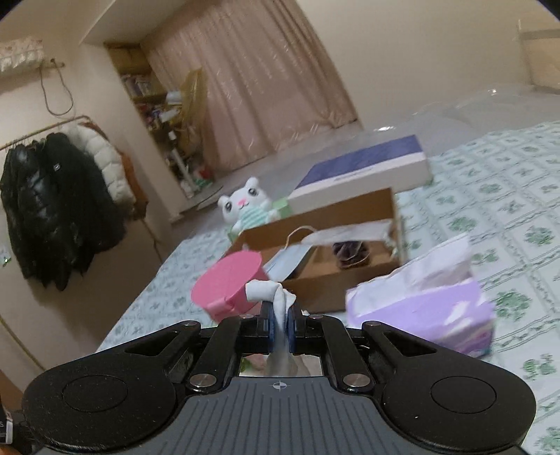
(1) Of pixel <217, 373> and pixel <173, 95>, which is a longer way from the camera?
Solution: pixel <173, 95>
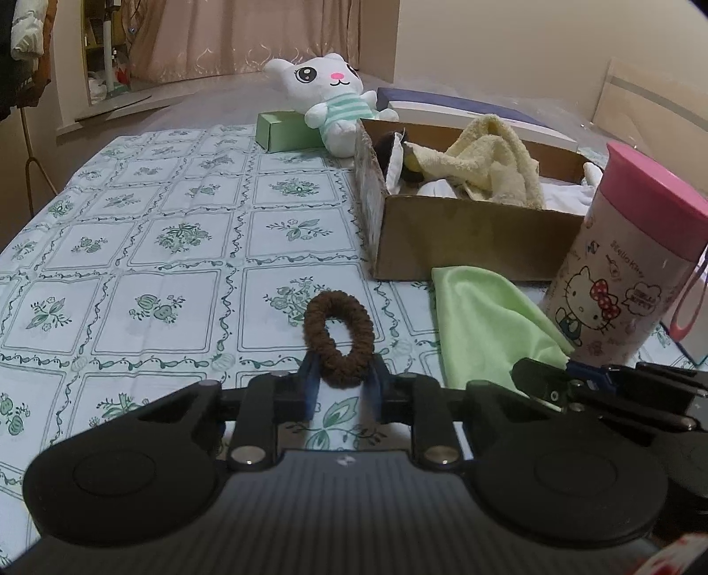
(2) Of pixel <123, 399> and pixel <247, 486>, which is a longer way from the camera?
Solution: pixel <123, 399>
